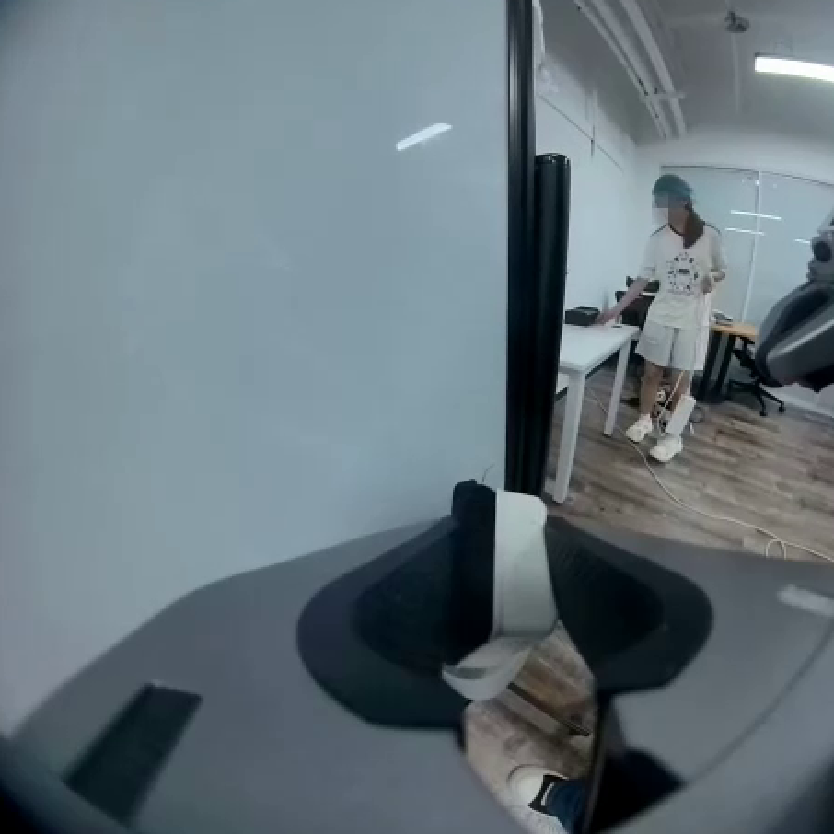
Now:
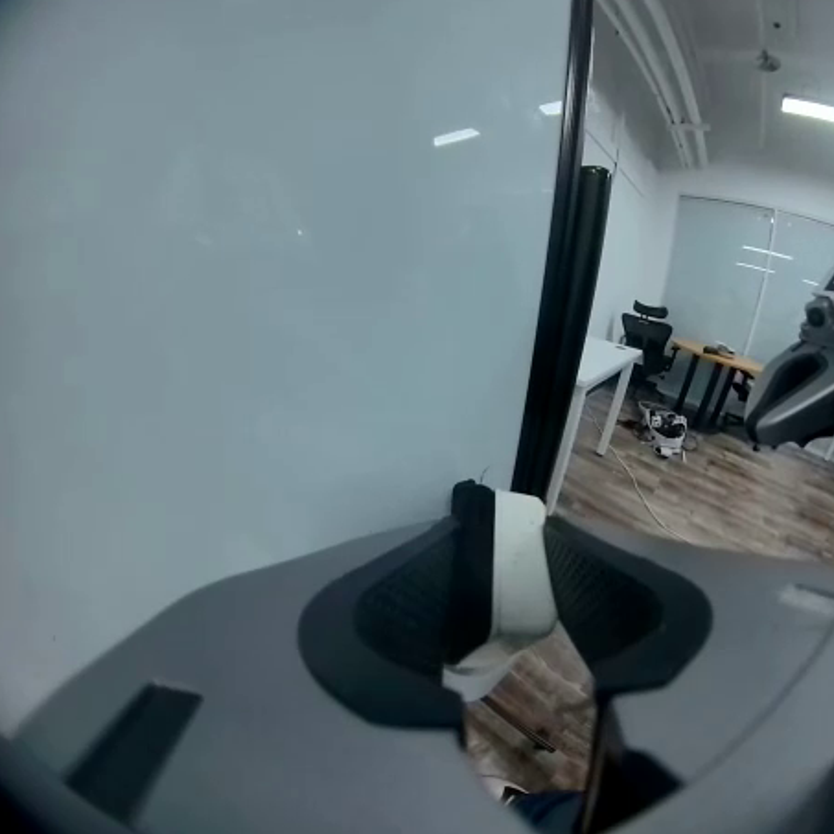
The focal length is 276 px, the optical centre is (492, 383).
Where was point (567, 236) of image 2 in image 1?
[529, 227]
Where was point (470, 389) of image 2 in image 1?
[444, 394]
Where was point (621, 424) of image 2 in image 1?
[625, 402]
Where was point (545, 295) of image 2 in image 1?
[513, 290]
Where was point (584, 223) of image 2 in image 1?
[545, 212]
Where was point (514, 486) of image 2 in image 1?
[508, 484]
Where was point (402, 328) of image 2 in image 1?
[362, 347]
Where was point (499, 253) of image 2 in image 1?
[455, 256]
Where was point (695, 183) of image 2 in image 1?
[674, 152]
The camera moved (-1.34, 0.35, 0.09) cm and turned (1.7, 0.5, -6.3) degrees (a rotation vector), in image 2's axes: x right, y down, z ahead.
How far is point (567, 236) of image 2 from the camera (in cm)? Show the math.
Same point in image 1: (529, 227)
Lens distortion: too large to triangulate
Depth ≈ 13.6 cm
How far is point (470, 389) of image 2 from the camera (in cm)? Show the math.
Same point in image 1: (444, 394)
Lens distortion: small
With the camera's turn undone = (444, 394) rotated by (-1.7, -0.5, 6.3) degrees = (440, 397)
Disparity in x = 440 - 470 = -30 px
Pixels from centre = 440 - 492 = -52 px
Depth = (focal length × move right - pixels from centre × move ahead) / disparity = (276 × (-1.34) - (-52) × 0.09) / (-30) = (-369.84 - (-4.68)) / (-30) = -365.16 / (-30) = 12.2 cm
